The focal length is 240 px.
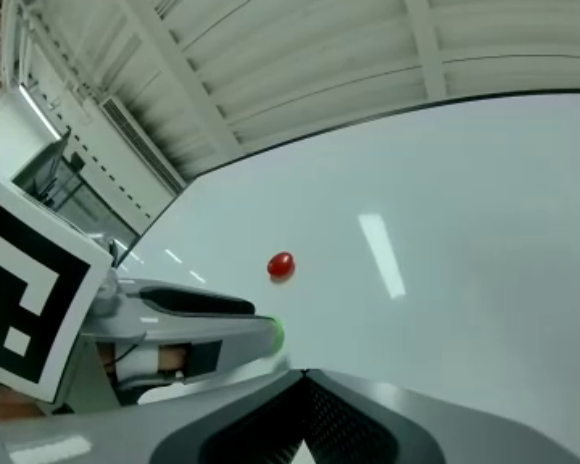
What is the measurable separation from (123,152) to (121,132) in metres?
0.268

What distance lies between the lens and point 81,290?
74 millimetres

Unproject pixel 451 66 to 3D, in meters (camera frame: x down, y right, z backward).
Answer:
(-0.950, 0.881, -1.086)

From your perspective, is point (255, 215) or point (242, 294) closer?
point (242, 294)

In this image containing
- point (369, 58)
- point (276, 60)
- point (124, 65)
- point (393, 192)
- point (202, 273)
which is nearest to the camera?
point (393, 192)

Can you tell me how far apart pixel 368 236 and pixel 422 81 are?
1512 mm

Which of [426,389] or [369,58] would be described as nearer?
[426,389]

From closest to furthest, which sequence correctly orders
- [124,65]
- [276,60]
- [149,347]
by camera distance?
[149,347] < [276,60] < [124,65]

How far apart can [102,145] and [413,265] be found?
4.330 meters

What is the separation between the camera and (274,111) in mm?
1824

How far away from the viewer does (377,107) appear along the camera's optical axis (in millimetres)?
1469

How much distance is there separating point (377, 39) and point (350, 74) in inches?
10.86

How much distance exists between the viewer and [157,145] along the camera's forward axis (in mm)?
2720

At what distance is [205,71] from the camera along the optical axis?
176.1 centimetres

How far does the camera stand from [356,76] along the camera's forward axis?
138.5cm

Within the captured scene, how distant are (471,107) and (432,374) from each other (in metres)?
0.400

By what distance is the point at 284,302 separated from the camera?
220 mm

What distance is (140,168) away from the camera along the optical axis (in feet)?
8.338

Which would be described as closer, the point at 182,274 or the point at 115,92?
the point at 182,274

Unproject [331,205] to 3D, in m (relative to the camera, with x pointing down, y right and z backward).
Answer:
(-0.033, 0.049, -0.294)

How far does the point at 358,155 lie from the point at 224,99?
1.941 m

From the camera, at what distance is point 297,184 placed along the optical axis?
1.244 feet

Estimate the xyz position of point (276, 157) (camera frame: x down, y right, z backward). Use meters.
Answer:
(-0.163, -0.030, -0.526)
